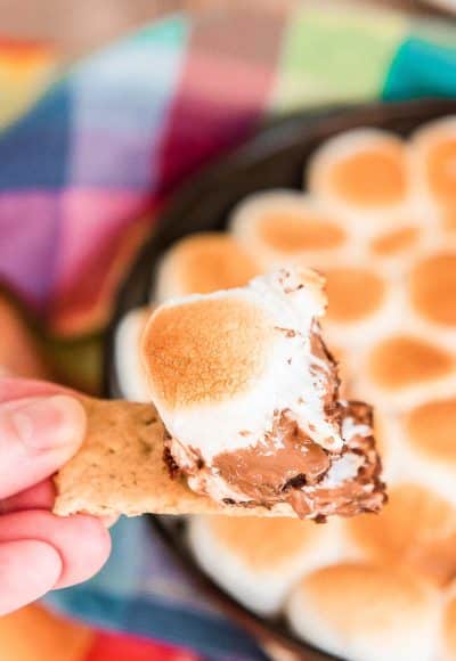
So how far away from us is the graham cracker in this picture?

Looks like 11.8 inches.

